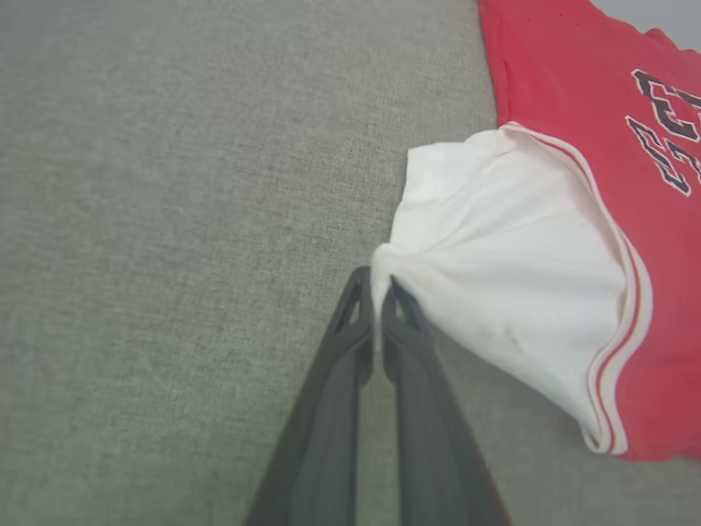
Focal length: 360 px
Distance of the surface at (188, 155) from the lens? Answer in mm.
158 mm
How far away from the viewer does the surface at (529, 489) sit? Answer in mm.
131 mm
What's the depth to the surface at (39, 353)? Answer in mm.
126 mm
